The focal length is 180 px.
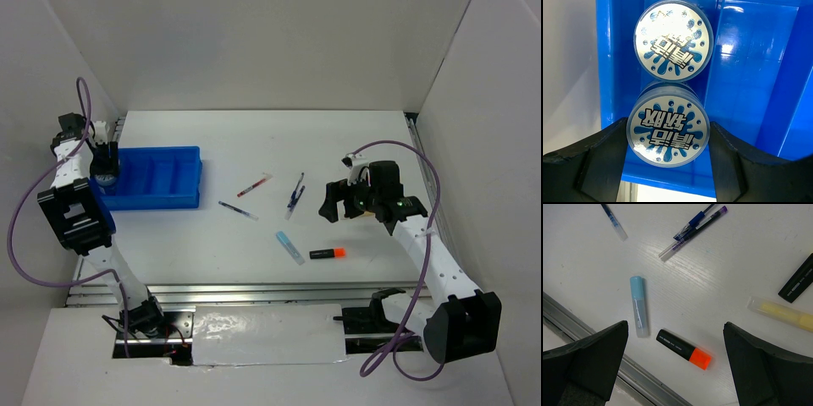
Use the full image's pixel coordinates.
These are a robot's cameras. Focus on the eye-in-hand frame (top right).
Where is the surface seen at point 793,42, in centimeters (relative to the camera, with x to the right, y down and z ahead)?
(12.2, -6.1, 19.0)

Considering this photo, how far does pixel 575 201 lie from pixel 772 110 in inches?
8.46

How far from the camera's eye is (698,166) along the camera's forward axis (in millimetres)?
202

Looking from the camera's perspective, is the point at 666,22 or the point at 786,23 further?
the point at 786,23

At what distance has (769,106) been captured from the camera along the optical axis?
0.727 ft

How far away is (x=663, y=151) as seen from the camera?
133 mm

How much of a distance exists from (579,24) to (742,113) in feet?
0.680

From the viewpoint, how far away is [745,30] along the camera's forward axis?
19.8cm

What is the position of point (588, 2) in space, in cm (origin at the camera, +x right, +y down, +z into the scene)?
(-9.0, -9.9, 18.0)

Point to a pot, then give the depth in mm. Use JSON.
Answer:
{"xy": [667, 130], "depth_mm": 129}

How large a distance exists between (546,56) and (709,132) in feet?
0.457

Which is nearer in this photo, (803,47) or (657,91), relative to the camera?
(657,91)

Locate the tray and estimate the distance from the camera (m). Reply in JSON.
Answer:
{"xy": [749, 83], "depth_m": 0.217}

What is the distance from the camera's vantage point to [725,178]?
0.094 metres

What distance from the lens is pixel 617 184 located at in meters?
0.117

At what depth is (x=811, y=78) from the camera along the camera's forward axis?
0.207 m

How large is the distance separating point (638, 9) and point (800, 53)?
0.172 metres

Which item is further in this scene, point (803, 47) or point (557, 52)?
point (803, 47)

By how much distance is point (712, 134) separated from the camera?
12.9 cm
